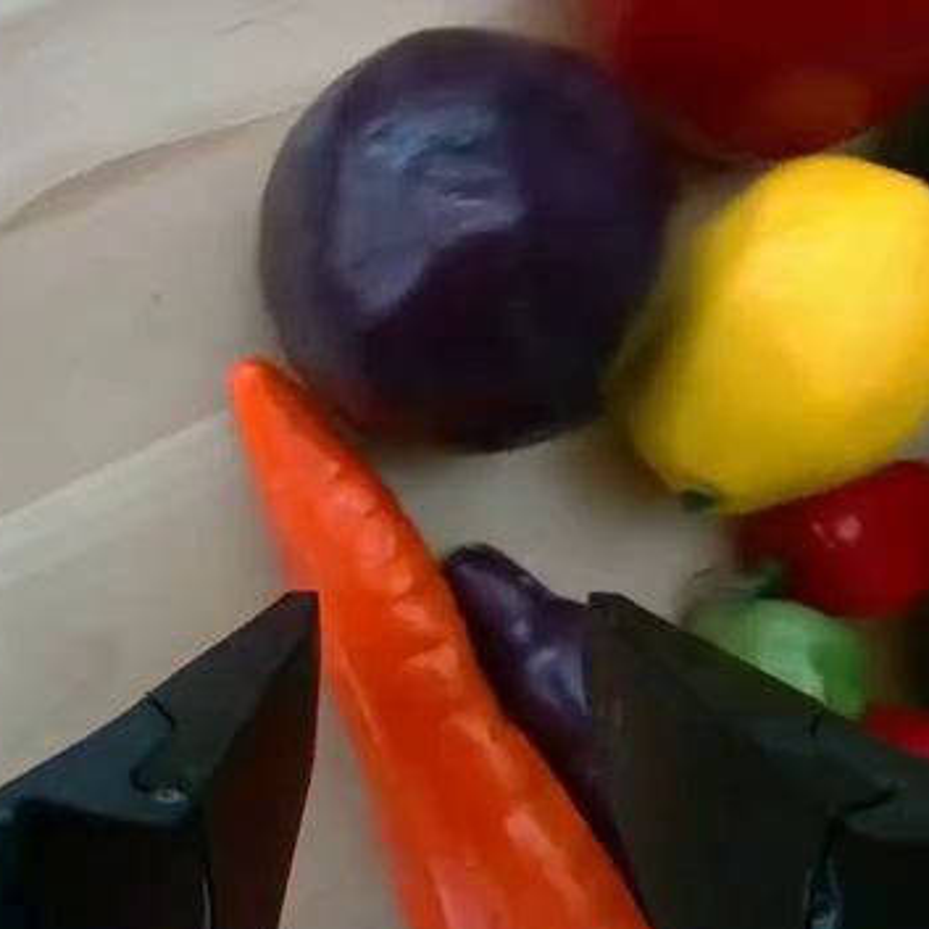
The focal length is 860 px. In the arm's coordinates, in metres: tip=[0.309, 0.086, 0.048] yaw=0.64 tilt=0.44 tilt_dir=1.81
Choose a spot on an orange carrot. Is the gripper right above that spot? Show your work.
Orange carrot: at (393, 632)
Spot straight below the gripper: (374, 609)
Gap right in the image ≈ 0.003 m
Gap up in the image ≈ -0.004 m
Image right, in the arm's axes = (cos(yaw), sin(yaw)) = (cos(0.64), sin(0.64)) = (0.802, 0.597)
Image up, in the arm's axes = (-sin(yaw), cos(yaw)) = (-0.597, 0.802)
Move = gap right * image right + gap up * image up = 0.003 * (0.802, 0.597) + (-0.004) * (-0.597, 0.802) = (0.005, -0.001) m
Target = tip + move = (0.309, 0.086) + (0.005, -0.001) = (0.314, 0.085) m
Length of the move = sqrt(0.005^2 + (-0.001)^2) = 0.005 m
Lined up (within 0.02 m)? 0.005 < 0.02, so yes
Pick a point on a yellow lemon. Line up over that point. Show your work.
Yellow lemon: at (806, 322)
Spot straight below the gripper: (374, 609)
Gap right in the image ≈ 0.067 m
Gap up in the image ≈ 0.047 m
Image right, in the arm's axes = (cos(yaw), sin(yaw)) = (cos(0.64), sin(0.64)) = (0.802, 0.597)
Image up, in the arm's axes = (-sin(yaw), cos(yaw)) = (-0.597, 0.802)
Move = gap right * image right + gap up * image up = 0.067 * (0.802, 0.597) + 0.047 * (-0.597, 0.802) = (0.026, 0.078) m
Target = tip + move = (0.309, 0.086) + (0.026, 0.078) = (0.335, 0.164) m
Length of the move = sqrt(0.026^2 + 0.078^2) = 0.082 m
Lined up already (within 0.02 m)? 0.082 >= 0.02, so no
